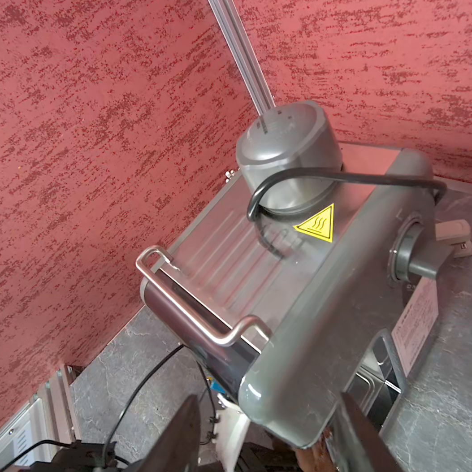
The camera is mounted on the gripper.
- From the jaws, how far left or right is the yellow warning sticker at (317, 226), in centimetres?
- right: 3.6 cm
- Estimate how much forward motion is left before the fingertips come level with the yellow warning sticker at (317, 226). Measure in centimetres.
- 12.9 cm
